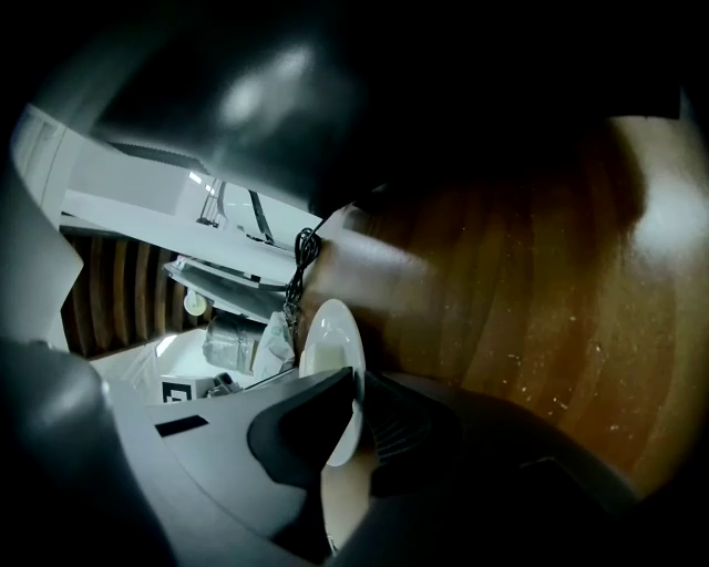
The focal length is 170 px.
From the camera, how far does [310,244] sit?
34.6 centimetres

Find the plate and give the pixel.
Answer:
(334, 318)
